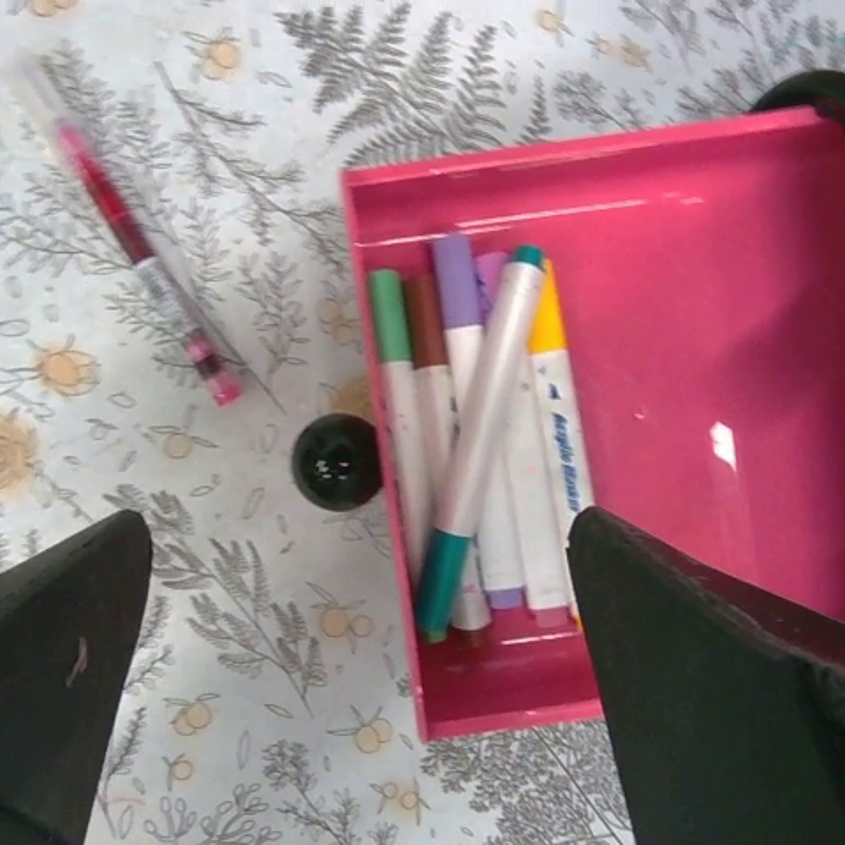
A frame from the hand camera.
(1) Which way is the red pen @ [36, 92] from the gripper, left or right? Tell me briefly.
Solution: The red pen @ [36, 92] lies to the gripper's left.
(2) Which way is the yellow cap @ [550, 338] from the gripper, left or right? Tell me briefly.
Solution: The yellow cap @ [550, 338] lies to the gripper's right.
(3) Determine the axial distance between the fingertips and the yellow cap @ [550, 338]. Use cm. Answer in a sentence.
Solution: Along where the gripper points, the separation between its tips and the yellow cap @ [550, 338] is 9.6 centimetres.
(4) Along the tool's pointing axis, how far past the tip is the red pen @ [36, 92]? Use cm. Answer in a sentence.
Solution: Ignoring sideways offset, the red pen @ [36, 92] is ahead of the fingertips along the gripper's pointing direction by 18.5 centimetres.
